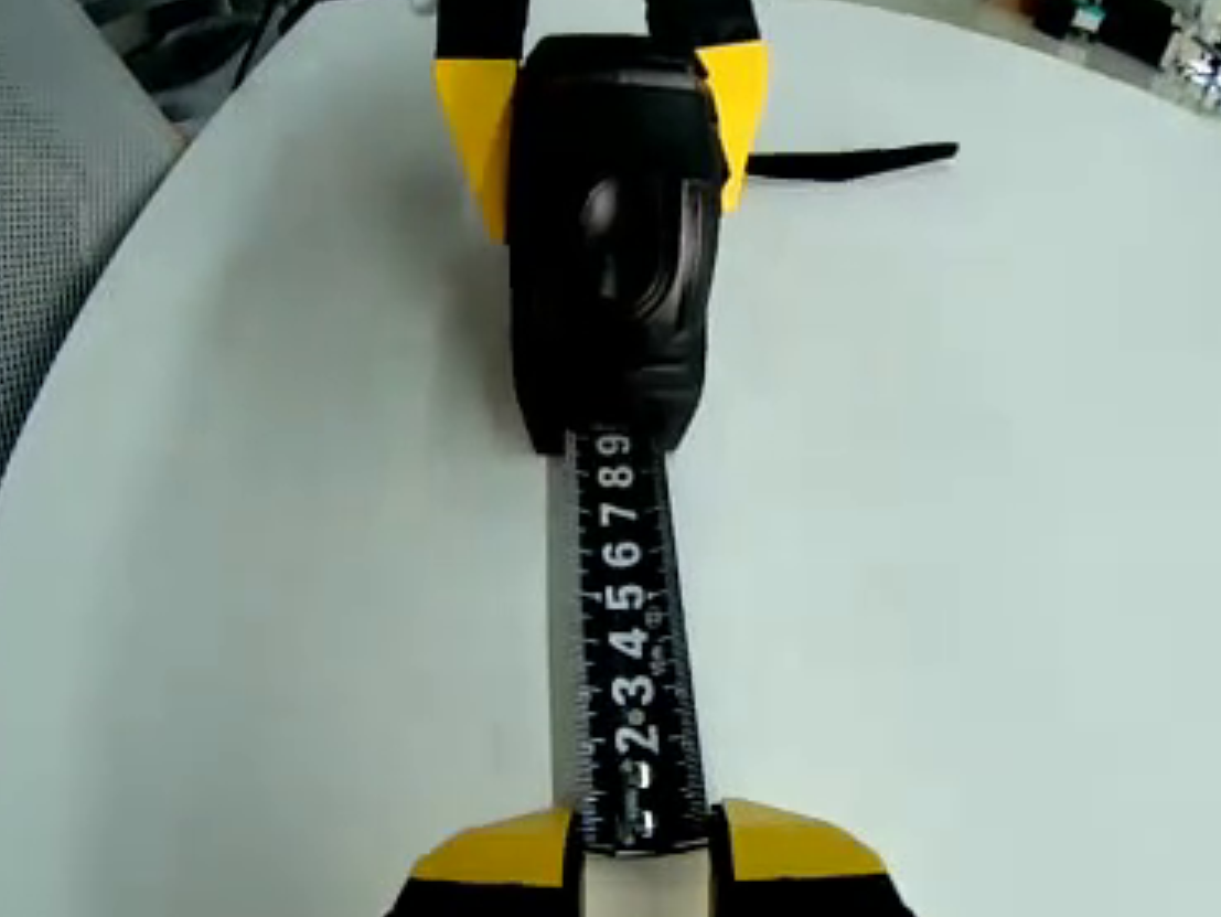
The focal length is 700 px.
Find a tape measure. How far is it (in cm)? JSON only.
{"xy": [636, 729], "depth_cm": 12.3}
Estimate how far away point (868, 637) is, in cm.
15.5
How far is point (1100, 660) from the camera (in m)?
0.156
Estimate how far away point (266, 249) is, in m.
0.211
